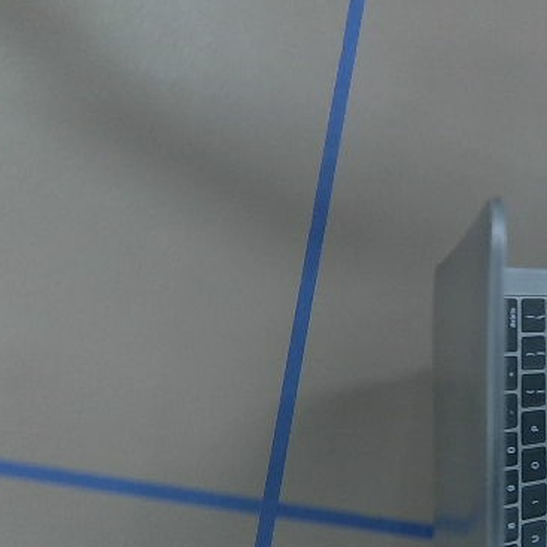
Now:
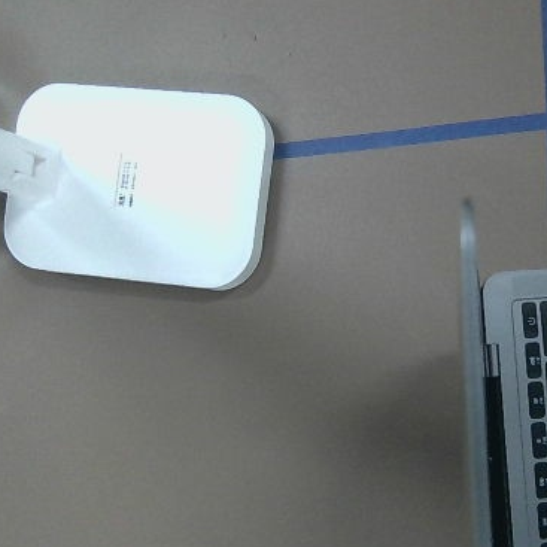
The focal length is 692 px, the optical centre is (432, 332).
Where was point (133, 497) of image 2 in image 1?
out of view
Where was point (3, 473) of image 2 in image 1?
out of view
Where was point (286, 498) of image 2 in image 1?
[54, 183]
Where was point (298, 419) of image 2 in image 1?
[83, 115]
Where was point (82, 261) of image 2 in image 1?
out of view
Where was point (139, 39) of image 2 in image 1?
out of view
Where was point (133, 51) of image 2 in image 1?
out of view
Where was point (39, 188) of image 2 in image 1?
out of view
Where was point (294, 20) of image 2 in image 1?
out of view
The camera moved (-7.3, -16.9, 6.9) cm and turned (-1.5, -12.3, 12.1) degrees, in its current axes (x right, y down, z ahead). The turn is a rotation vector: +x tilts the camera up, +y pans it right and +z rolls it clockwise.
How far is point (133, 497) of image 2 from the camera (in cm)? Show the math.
Same point in image 1: out of view, so can't triangulate
Depth by eye ≈ 44.2 cm
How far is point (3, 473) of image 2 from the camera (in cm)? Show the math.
Same point in image 1: out of view, so can't triangulate
Depth by eye ≈ 45.7 cm
